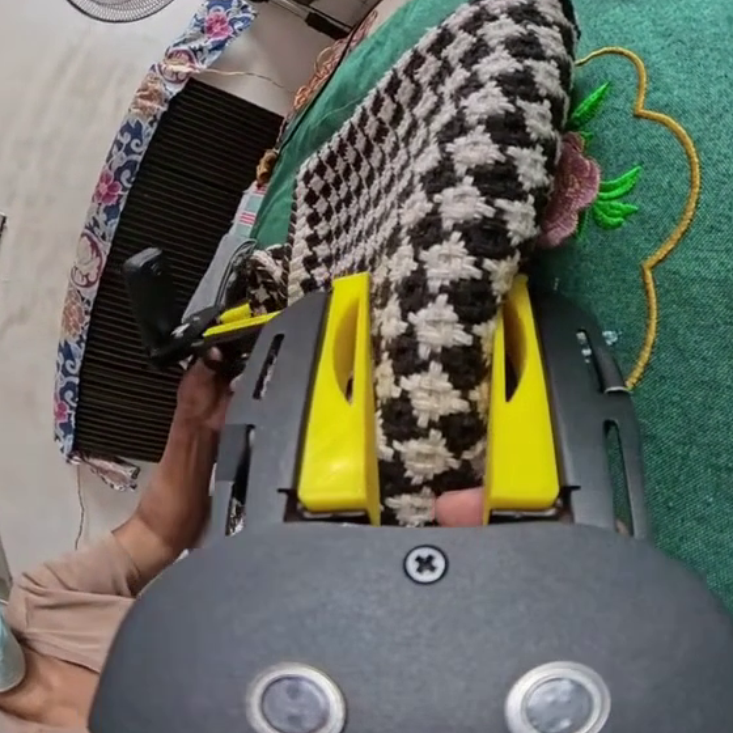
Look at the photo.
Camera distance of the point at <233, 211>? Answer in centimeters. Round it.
About 135 cm.
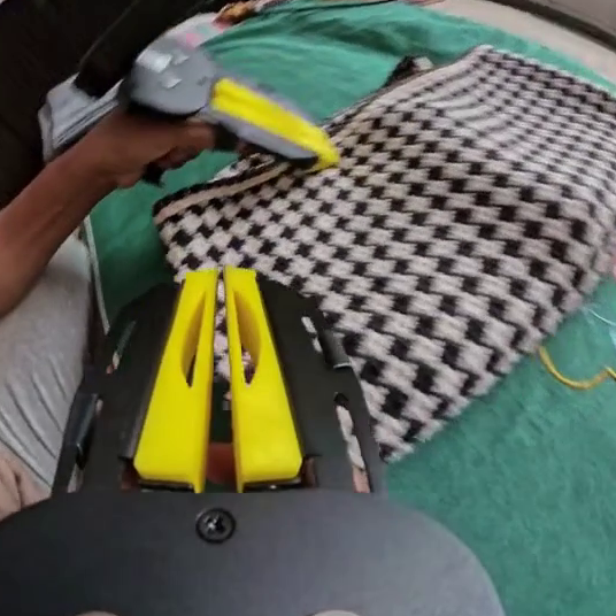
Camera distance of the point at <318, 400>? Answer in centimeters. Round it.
About 8 cm.
